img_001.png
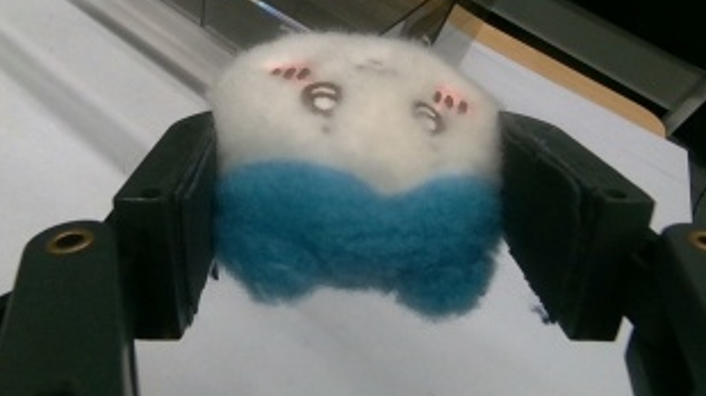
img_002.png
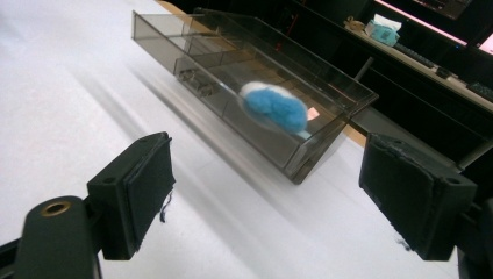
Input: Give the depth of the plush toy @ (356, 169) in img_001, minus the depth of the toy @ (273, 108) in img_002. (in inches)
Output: -5 inches
